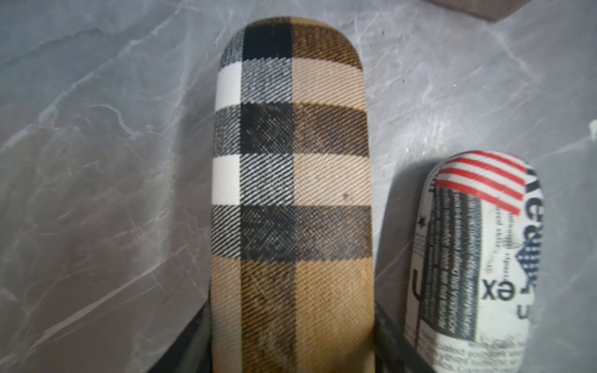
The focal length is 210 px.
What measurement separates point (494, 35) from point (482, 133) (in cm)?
6.4

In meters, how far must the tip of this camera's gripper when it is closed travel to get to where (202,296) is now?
0.09

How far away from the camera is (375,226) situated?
146mm

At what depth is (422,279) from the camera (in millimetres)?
124

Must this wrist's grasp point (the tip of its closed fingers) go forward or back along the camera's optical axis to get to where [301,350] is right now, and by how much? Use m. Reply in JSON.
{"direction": "back", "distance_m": 0.029}

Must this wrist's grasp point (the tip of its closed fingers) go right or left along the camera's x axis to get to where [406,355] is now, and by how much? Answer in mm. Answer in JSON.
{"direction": "right", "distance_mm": 37}

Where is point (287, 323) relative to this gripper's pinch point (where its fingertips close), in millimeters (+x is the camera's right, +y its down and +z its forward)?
(-2, -9, -29)

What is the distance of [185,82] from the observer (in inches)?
5.90

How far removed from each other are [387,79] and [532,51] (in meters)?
0.10

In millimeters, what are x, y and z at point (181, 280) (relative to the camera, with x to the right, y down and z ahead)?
(-78, 64, 148)

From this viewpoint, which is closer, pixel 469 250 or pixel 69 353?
pixel 469 250

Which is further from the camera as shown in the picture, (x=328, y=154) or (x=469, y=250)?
(x=469, y=250)

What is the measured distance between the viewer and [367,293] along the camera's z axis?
0.244ft

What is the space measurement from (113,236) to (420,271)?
20.8cm

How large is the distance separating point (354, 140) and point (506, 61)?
0.514 feet

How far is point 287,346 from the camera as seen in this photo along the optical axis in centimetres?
6.6

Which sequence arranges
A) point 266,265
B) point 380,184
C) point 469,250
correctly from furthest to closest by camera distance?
point 380,184
point 469,250
point 266,265

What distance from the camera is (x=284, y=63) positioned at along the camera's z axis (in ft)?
0.24

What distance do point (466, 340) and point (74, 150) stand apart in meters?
0.27

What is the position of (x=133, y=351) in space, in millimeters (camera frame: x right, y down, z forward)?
(-113, 112, 148)

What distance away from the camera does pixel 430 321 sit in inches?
4.49

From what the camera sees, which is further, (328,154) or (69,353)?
(69,353)

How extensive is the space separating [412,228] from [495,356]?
69mm

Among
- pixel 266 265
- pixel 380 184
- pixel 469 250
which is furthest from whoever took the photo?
pixel 380 184

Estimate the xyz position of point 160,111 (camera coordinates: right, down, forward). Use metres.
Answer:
(-0.095, -0.048, 0.150)

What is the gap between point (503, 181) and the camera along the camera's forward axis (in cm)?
11.2

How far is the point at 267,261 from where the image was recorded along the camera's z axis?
0.07 metres
